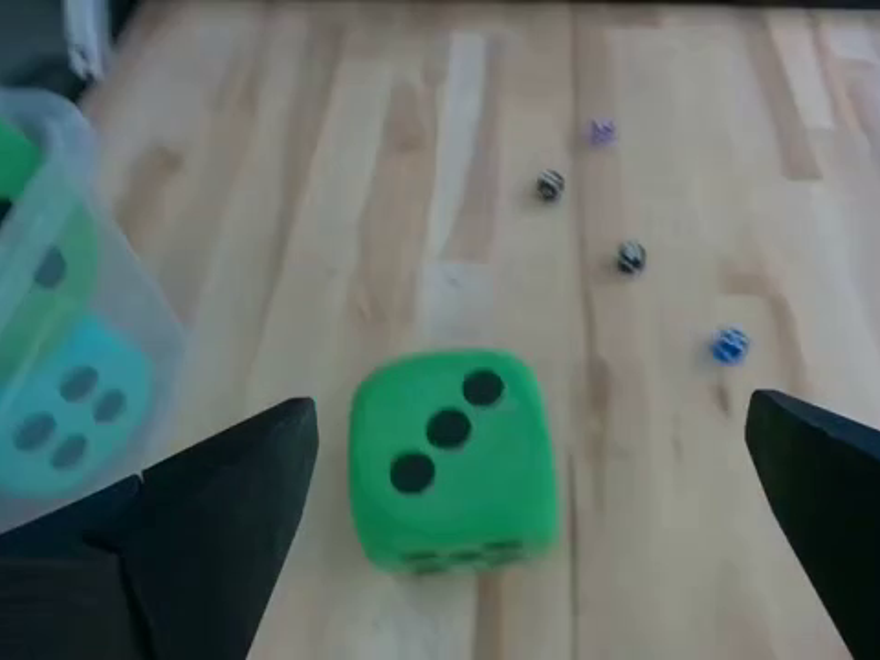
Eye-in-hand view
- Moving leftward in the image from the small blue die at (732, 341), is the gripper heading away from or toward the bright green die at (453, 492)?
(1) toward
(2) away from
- (1)
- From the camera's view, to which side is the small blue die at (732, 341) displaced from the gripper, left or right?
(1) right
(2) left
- (1)
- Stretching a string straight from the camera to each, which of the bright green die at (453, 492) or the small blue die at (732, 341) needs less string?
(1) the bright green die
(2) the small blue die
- (1)
